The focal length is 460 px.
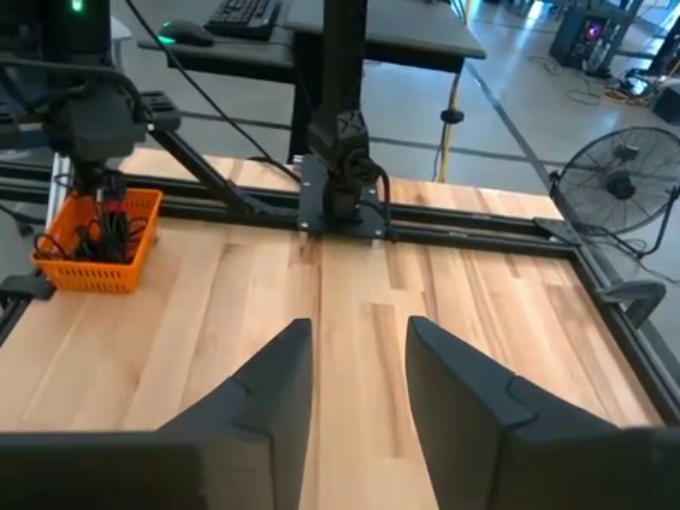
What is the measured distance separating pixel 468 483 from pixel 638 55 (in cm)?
534.6

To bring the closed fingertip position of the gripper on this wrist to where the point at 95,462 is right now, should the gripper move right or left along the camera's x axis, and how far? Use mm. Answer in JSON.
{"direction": "left", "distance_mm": 24}

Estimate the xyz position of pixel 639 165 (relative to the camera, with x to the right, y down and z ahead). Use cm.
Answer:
(133.5, -40.1, 209.6)

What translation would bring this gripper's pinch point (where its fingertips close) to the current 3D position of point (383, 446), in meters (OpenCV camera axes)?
(0.036, 0.167, 0.337)

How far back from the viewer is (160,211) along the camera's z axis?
651 mm

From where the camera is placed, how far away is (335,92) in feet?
1.83

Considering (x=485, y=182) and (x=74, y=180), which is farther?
(x=485, y=182)

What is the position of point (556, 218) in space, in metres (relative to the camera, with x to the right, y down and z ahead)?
(0.356, -0.060, 0.773)

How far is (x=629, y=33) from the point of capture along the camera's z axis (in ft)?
14.54

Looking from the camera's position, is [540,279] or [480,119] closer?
[540,279]

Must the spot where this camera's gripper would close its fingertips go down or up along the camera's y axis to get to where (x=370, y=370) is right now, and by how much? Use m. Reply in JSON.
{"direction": "down", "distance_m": 0.110}

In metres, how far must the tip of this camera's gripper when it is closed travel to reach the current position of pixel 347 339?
0.44

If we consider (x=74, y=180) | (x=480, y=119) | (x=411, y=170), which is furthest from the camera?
(x=480, y=119)

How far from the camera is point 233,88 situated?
3089 mm

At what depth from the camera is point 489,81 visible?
396.2 cm

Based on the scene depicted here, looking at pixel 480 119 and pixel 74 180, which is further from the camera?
pixel 480 119

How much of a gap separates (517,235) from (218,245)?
0.47 metres

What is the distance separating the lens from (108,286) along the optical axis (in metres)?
0.52

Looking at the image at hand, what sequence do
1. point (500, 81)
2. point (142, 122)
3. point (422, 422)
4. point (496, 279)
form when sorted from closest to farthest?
1. point (422, 422)
2. point (142, 122)
3. point (496, 279)
4. point (500, 81)

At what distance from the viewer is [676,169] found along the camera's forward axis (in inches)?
82.25

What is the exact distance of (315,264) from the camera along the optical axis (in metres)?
0.63

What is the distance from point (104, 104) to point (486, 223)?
568 mm

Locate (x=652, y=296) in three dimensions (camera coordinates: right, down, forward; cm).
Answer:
(43.0, 5.8, 64.7)

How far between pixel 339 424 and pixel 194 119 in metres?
2.45

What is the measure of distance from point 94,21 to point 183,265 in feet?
1.00

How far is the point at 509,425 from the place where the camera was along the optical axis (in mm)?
62

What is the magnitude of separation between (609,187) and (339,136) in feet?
6.52
